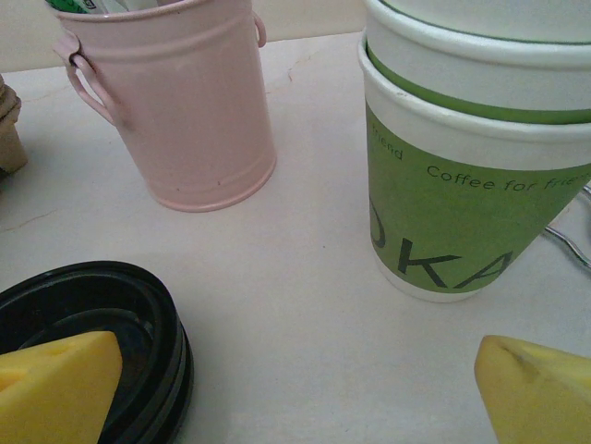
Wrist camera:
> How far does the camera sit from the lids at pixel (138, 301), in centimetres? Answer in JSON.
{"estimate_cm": 14.9}
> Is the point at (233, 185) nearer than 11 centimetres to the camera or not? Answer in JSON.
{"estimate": false}
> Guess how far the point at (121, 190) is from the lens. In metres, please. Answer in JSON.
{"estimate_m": 0.245}
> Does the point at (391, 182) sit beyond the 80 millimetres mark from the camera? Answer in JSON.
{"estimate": true}
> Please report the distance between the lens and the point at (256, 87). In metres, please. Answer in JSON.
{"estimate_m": 0.198}
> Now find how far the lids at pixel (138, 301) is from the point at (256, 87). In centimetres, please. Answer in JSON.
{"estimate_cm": 12.5}
